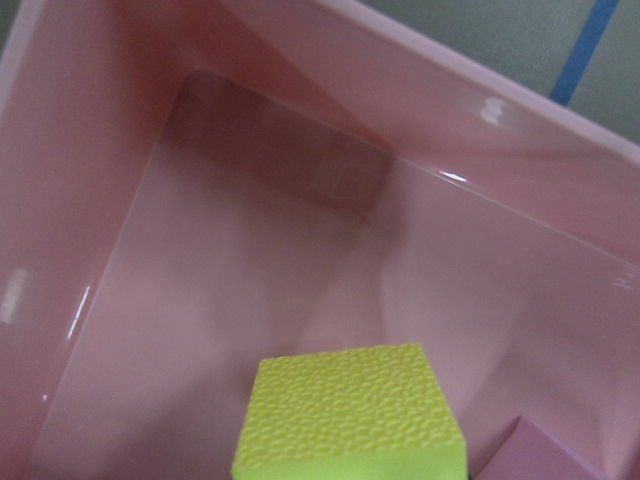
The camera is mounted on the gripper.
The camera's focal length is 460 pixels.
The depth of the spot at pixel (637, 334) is 23.6 cm.
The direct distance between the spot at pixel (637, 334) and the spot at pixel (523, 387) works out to 6.5 cm.
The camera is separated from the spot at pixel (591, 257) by 22.8 cm.
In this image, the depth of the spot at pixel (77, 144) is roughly 13.8 cm.
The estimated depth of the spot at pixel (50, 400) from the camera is 21.0 cm.
